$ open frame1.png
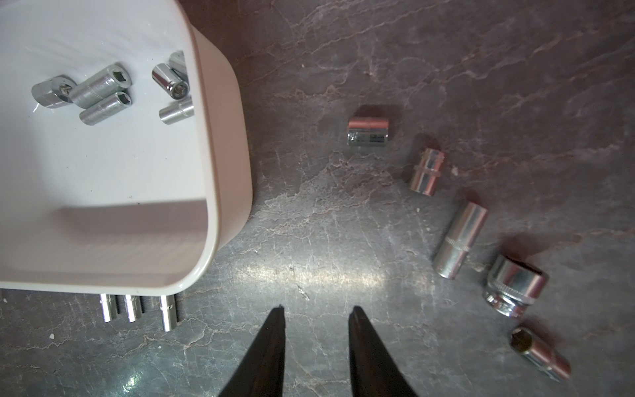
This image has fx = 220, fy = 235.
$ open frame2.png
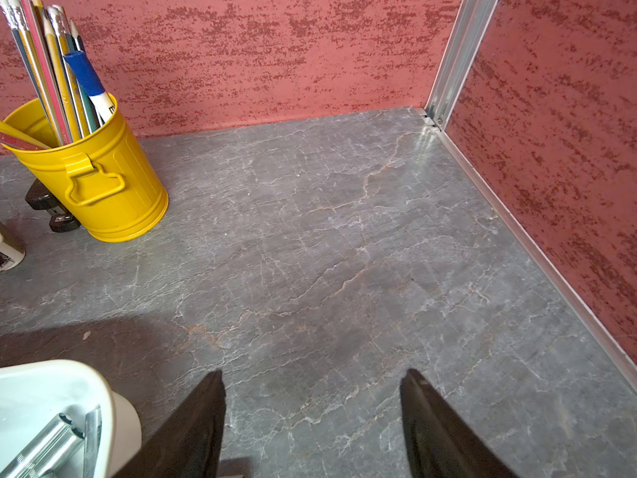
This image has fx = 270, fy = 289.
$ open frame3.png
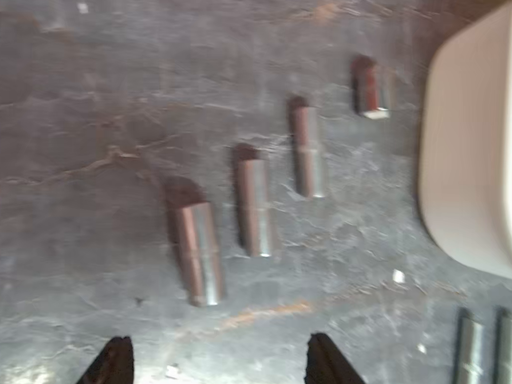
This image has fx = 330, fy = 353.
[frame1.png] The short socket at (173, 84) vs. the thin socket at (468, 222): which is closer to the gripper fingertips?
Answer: thin socket
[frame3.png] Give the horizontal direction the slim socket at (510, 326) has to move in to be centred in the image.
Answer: left
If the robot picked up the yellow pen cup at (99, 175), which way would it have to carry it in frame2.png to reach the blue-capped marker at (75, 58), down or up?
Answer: up
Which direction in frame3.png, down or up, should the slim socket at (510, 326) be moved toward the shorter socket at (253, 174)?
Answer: up
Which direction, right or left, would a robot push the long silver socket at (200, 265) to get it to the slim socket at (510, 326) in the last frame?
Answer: right
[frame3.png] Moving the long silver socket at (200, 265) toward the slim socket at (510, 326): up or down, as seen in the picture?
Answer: down
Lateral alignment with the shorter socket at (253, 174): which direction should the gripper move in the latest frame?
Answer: right
